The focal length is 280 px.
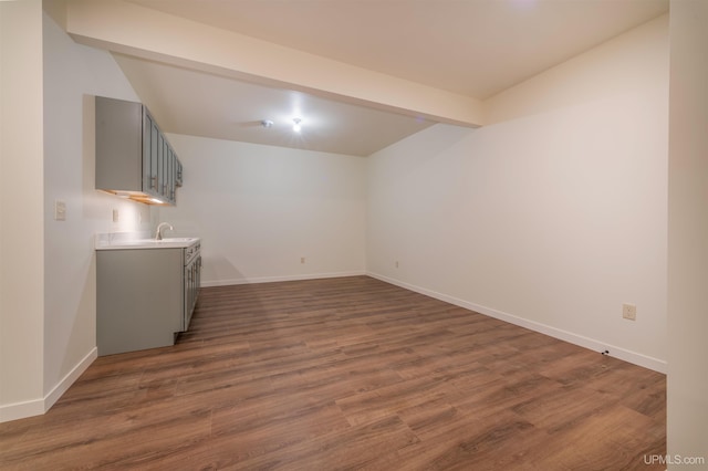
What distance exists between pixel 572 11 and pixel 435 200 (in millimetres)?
2593

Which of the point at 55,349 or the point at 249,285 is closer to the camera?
the point at 55,349

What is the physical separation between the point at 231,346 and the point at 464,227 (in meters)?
3.17

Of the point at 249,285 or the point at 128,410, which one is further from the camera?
the point at 249,285

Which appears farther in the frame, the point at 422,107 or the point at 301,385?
the point at 422,107

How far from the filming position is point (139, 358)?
228 cm

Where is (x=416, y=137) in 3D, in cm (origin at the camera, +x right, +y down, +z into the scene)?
(108, -169, 478)

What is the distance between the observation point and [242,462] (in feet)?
4.21

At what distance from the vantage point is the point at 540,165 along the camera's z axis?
292cm

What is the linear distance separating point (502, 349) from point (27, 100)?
3.79m

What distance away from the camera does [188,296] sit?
2734mm

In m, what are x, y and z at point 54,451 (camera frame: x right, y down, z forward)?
(-1.44, 1.04, 1.33)

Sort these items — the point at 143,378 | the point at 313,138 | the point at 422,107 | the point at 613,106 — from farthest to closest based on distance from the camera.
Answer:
1. the point at 313,138
2. the point at 422,107
3. the point at 613,106
4. the point at 143,378

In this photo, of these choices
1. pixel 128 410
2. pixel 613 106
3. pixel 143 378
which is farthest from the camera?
pixel 613 106

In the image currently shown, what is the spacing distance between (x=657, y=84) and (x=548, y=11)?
3.37 ft

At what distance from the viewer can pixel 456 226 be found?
3971mm

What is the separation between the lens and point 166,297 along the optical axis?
8.12ft

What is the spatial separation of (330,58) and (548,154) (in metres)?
2.40

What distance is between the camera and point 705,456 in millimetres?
969

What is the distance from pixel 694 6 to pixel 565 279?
2.32m

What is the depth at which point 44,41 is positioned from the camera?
5.32ft

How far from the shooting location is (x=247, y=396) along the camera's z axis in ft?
5.92

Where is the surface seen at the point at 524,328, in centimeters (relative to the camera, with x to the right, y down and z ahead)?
(188, 103, 304)
